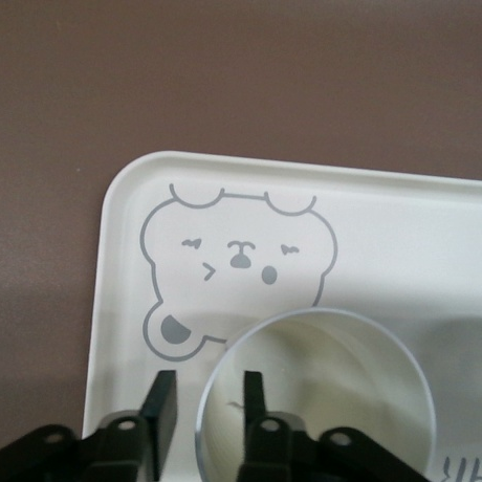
gripper line-up move for the tray at (122, 274) - Left 4.6 centimetres, then up 5.0 centimetres.
the tray at (122, 274) depth (from camera) - 20.3 centimetres.
